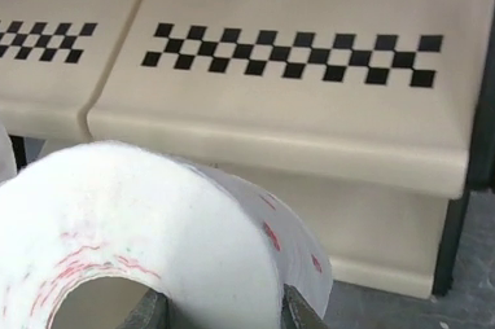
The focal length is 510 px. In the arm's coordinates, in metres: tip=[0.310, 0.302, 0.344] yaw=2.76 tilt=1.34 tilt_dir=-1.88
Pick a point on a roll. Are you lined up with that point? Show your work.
Roll: pixel (109, 209)
Where the gripper would land if lowered vertically: (225, 297)
Offset right in the picture ~ -0.021 m
Offset up in the picture ~ 0.015 m
Picture right, in the arm's axes = (cos(yaw), sin(yaw)) = (cos(2.76), sin(2.76)) = (-0.928, 0.372)
Picture up, in the arm's axes = (-sin(yaw), cos(yaw)) = (-0.372, -0.928)
Move = offset right * picture right + offset up * picture up = -0.021 * (-0.928, 0.372) + 0.015 * (-0.372, -0.928) = (0.014, -0.022) m
Goal = tip + move = (0.310, 0.302) + (0.014, -0.022) = (0.324, 0.280) m
Length of the move = sqrt(0.014**2 + (-0.022)**2) = 0.026 m
Lined up (within 0.02 m)? 0.026 >= 0.02, so no
